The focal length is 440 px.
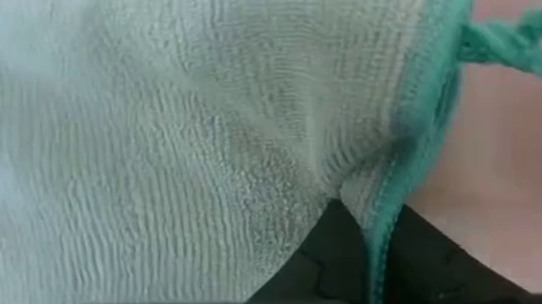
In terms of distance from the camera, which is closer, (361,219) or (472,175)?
(361,219)

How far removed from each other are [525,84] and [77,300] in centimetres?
14.0

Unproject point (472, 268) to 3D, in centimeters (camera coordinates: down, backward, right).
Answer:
(1.8, -6.5, 3.1)

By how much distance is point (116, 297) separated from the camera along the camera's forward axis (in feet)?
0.450

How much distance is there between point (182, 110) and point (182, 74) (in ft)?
0.033

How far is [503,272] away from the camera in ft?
0.367

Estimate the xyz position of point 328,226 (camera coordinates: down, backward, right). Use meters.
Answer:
(0.014, -0.085, 0.011)

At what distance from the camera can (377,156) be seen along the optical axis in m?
0.100

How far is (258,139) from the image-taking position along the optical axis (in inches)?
4.57

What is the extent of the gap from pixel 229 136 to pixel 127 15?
0.040m

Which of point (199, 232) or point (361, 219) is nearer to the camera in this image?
point (361, 219)

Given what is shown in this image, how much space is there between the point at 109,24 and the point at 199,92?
29mm

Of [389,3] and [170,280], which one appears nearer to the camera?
[389,3]

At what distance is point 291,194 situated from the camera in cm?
11.6

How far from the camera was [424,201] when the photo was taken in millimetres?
114

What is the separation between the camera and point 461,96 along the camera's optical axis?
0.105 metres

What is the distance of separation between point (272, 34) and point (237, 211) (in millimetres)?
49

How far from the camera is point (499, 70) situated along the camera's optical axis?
0.101 meters

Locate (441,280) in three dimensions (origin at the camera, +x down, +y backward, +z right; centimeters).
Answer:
(1.9, -6.2, 2.5)

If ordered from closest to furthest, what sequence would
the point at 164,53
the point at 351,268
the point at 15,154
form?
the point at 351,268 → the point at 164,53 → the point at 15,154

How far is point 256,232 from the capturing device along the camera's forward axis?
4.80 inches

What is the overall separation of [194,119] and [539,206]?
3.68 inches

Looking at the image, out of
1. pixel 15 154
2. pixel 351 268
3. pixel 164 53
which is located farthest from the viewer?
pixel 15 154
